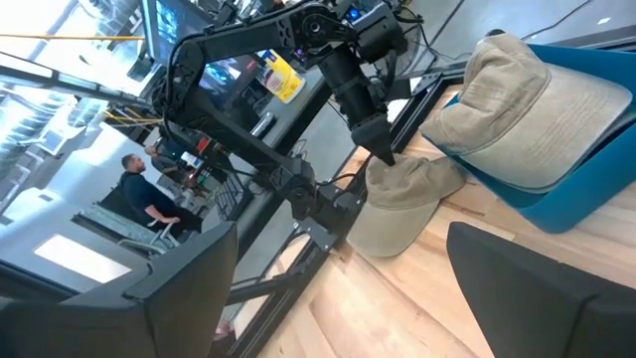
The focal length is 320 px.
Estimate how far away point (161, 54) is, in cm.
118.5
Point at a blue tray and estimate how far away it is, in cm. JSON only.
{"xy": [555, 210], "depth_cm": 30.7}
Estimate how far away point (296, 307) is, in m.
0.628
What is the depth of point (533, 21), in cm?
210.4
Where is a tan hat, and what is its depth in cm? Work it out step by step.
Pixel: (407, 185)
Opposite edges: (352, 245), (427, 160)
Size in the image = sqrt((427 - 352)^2 + (245 - 160)^2) = 113 px
Actual size ≈ 18.9 cm
Distance from the camera = focal length * actual size / size in the image = 320 * 18.9 / 113 = 53.5 cm
